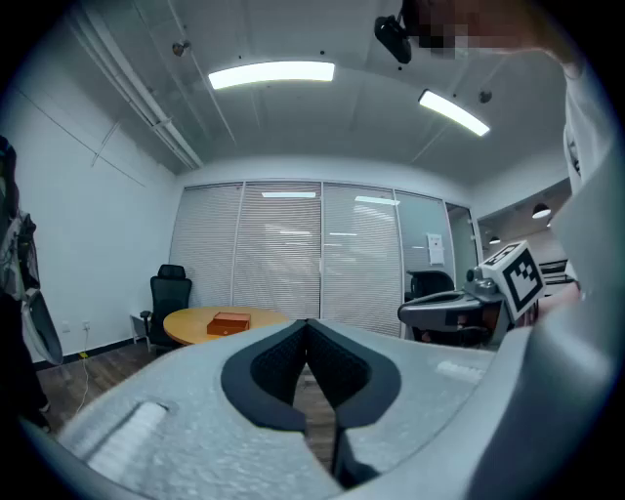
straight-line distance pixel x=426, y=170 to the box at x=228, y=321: 3.6 m
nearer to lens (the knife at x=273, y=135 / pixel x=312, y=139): Knife not visible
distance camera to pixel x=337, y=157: 2.1 m
